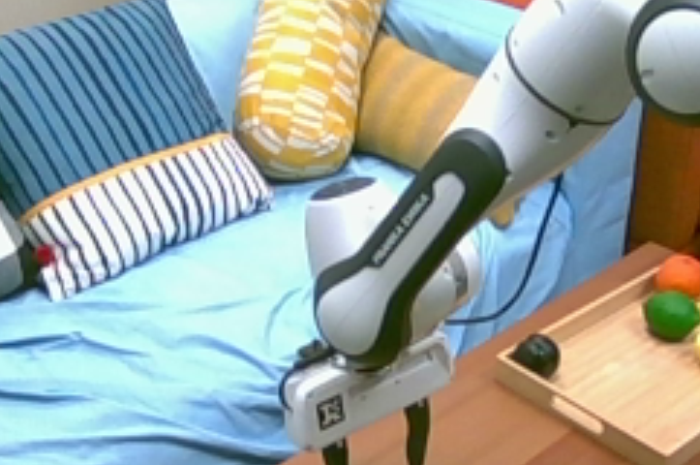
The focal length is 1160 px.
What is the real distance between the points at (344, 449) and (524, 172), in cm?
40.7
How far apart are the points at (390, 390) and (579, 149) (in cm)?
38.3
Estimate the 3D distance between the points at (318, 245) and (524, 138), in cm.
28.0
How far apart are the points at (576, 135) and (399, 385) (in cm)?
39.7
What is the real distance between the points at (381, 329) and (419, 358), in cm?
23.1
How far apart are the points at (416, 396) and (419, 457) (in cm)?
7.9
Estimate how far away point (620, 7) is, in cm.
83.8
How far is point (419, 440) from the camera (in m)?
1.273
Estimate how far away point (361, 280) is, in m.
0.994
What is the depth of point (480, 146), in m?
0.907
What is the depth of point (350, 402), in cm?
118.3
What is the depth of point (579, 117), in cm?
89.7
